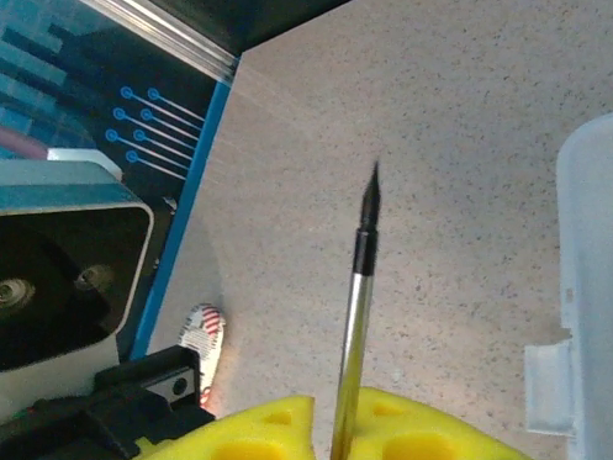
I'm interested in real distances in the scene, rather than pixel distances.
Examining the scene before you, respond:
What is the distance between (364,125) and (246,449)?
18.09 inches

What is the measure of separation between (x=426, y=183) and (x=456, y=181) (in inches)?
1.24

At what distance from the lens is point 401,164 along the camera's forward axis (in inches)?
17.43

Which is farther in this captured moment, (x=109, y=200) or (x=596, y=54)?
(x=596, y=54)

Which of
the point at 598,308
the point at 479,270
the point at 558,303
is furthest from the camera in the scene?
the point at 479,270

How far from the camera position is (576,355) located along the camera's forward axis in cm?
21.5

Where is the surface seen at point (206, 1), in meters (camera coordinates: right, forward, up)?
(-0.146, 0.712, 0.334)

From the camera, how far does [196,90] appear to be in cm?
84.2

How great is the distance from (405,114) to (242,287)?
0.899 feet

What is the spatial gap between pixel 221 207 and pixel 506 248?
1.430ft

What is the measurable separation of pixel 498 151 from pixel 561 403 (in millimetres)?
196

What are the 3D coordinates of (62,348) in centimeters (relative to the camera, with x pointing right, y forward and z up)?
(-6.3, 12.6, -3.1)

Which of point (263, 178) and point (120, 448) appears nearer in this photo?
point (120, 448)

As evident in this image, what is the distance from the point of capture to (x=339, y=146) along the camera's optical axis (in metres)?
0.522

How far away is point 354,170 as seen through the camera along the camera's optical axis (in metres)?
0.491

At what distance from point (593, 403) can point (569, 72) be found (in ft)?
0.795

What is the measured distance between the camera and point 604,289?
0.254 m

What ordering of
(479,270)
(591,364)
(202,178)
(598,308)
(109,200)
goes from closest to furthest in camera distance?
1. (109,200)
2. (591,364)
3. (598,308)
4. (479,270)
5. (202,178)

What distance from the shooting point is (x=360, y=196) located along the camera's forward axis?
47.1cm

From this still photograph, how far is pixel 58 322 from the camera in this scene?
0.395 feet

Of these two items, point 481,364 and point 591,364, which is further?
point 481,364

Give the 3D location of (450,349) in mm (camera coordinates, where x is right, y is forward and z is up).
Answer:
(105, 345, -87)

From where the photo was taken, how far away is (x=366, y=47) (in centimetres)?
54.4
